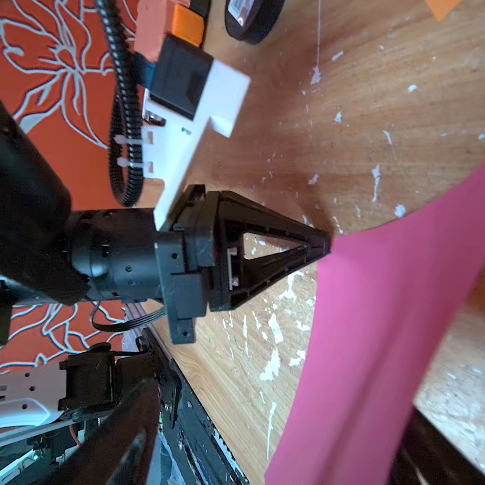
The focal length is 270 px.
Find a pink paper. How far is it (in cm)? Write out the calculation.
Pixel: (397, 274)
Endpoints: (322, 260), (452, 319)
Apparent span = √((452 − 322)² + (319 − 260)²) = 143 px
True span ≈ 8.4 cm
Depth = focal length × true span / apparent span = 270 × 8.4 / 143 = 15.9 cm
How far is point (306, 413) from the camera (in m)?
0.205
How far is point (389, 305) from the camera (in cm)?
15.9
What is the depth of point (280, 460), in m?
0.225
